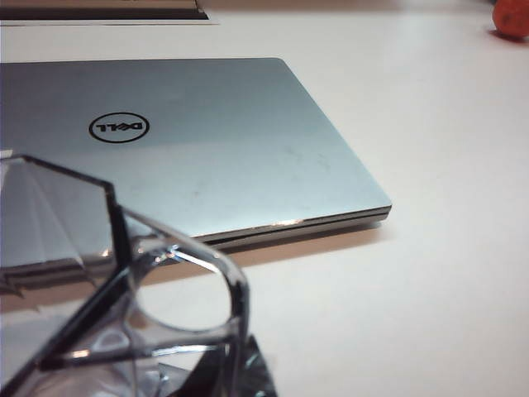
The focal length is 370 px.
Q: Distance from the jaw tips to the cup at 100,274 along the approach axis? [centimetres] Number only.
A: 9.0
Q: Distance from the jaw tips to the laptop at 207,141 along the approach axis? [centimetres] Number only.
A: 18.8
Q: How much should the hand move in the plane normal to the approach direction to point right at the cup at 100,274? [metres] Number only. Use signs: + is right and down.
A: -0.082, 0.052
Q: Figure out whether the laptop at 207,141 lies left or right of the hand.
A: left
